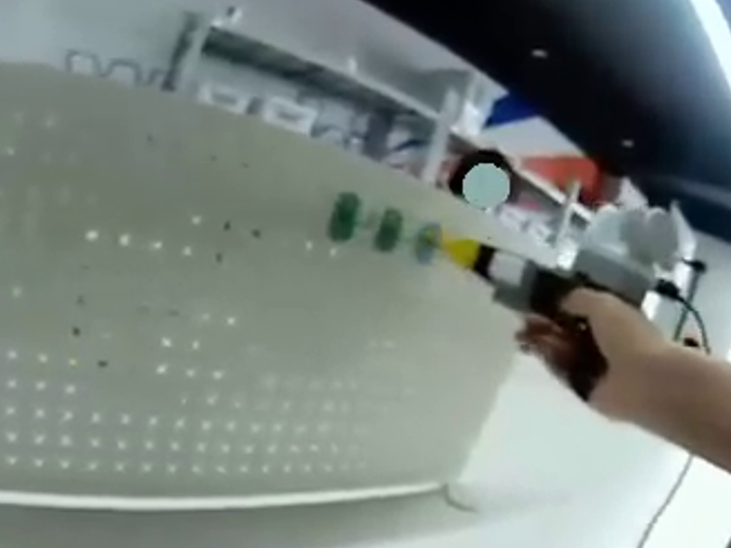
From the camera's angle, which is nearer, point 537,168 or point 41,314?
point 41,314

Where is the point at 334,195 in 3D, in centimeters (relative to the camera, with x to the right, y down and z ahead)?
(-2.6, -6.8, 40.8)

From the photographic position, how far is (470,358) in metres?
0.568

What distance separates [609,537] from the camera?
61.0 cm

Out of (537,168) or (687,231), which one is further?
(537,168)

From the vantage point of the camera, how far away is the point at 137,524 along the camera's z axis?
359mm

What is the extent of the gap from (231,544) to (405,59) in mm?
3437

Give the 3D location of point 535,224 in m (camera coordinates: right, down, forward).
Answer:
(1.330, -0.417, 3.569)

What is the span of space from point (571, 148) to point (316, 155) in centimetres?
471.6

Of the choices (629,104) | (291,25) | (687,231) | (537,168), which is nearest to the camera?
(687,231)

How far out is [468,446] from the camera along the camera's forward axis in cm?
62.9

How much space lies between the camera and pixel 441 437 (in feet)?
1.926

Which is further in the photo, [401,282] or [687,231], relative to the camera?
[687,231]

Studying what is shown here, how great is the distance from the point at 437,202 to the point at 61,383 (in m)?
0.382

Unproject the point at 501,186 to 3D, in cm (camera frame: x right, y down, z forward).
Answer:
(57.5, -37.9, 193.7)

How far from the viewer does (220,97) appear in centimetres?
207.4

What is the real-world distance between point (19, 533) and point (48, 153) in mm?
314

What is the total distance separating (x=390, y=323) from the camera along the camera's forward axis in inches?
18.94

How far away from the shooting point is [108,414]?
1.135ft

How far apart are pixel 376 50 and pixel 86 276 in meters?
3.227

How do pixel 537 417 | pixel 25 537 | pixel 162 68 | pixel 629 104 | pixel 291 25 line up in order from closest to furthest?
pixel 25 537
pixel 537 417
pixel 162 68
pixel 291 25
pixel 629 104

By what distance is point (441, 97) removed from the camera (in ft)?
9.932

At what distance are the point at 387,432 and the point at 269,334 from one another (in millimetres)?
208
